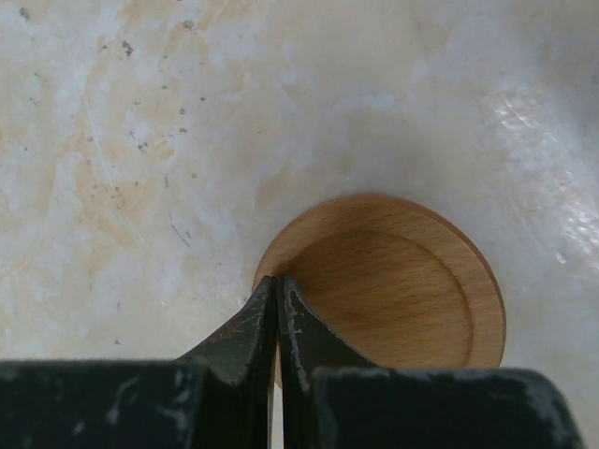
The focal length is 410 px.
How far does the camera sit from pixel (392, 82)? (Unit: cm) Leave out the unit.
Answer:
13
How far does the camera sit from pixel (157, 189)? (Unit: cm) Leave out the unit.
Answer:
17
How far does the camera sit from pixel (289, 228)? (Unit: cm) Leave out the unit.
Answer:
15
How far does the camera sit from pixel (139, 118)? (Unit: cm) Leave out the unit.
Answer:
17
How far does the camera sit from pixel (309, 342)? (Unit: cm) Leave out the unit.
Answer:
9
How far does the camera sit from pixel (159, 346)? (Unit: cm) Leave out the unit.
Answer:
18
